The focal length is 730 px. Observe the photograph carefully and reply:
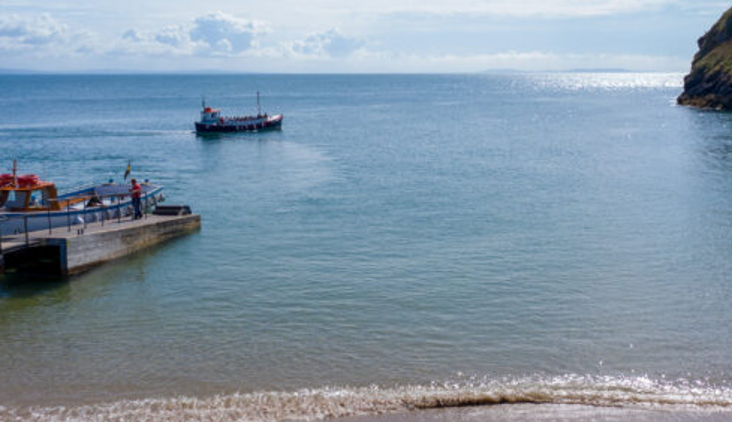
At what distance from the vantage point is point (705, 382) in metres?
15.5

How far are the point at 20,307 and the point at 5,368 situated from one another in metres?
5.45

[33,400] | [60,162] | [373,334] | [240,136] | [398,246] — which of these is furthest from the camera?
[240,136]

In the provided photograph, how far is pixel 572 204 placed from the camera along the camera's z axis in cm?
3633

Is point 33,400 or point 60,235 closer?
point 33,400

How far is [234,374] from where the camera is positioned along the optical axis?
1627 centimetres

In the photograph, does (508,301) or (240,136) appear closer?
(508,301)

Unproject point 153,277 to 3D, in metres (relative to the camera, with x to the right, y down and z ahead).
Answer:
(-7.22, 2.26, 24.98)

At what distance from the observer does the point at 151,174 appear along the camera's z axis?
5188cm

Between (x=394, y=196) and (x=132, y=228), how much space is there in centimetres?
1500

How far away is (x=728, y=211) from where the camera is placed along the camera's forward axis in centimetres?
3384

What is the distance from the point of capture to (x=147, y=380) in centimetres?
1601

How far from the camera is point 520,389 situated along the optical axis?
15.2 meters

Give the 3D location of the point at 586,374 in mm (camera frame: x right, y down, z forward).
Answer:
(4818, 3587, 15982)

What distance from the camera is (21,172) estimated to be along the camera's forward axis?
51998mm

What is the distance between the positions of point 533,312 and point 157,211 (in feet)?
62.7

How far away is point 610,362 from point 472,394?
12.5 feet

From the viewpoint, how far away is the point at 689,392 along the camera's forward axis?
1498 cm

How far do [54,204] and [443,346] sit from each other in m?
18.3

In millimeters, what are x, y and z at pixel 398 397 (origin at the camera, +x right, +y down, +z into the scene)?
(669, 3774, 14844)

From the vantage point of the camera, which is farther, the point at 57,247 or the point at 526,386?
the point at 57,247

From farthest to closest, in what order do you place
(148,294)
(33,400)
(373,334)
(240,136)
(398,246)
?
(240,136), (398,246), (148,294), (373,334), (33,400)

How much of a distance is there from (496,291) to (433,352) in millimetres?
5354
